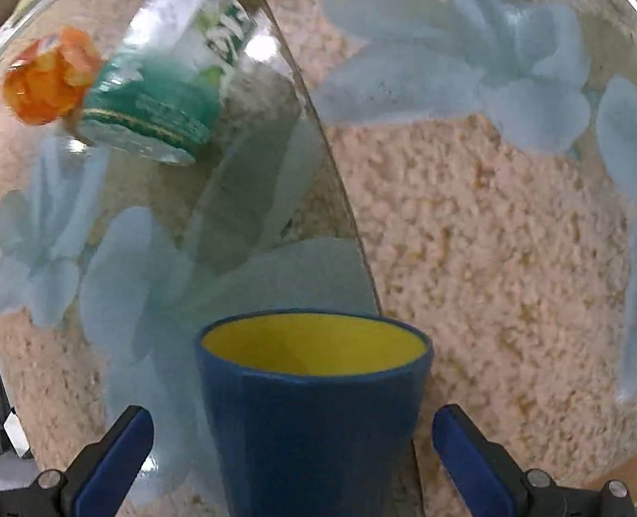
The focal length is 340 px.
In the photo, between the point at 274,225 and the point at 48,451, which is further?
the point at 48,451

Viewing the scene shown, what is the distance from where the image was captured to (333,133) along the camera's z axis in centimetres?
15.0

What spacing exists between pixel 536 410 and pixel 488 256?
80mm

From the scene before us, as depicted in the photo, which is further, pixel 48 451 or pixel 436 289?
pixel 48 451

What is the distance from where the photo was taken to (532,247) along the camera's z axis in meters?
0.13

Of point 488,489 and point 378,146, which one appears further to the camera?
point 378,146

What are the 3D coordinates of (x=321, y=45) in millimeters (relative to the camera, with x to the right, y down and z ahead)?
(4, -116, 154)

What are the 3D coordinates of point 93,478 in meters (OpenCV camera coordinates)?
(-0.057, 0.054, 0.056)

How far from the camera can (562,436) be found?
12.1 centimetres

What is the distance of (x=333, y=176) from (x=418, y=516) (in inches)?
7.02

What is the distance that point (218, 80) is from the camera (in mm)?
125

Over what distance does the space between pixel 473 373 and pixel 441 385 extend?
0.052 feet

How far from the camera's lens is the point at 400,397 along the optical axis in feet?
0.24

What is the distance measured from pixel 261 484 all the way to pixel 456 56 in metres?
0.20

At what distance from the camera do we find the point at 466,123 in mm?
140

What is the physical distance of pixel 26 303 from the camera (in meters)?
0.18

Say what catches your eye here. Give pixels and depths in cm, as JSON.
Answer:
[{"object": "blue cup", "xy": [306, 451], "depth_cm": 6.9}]

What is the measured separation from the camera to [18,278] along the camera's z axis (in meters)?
0.19
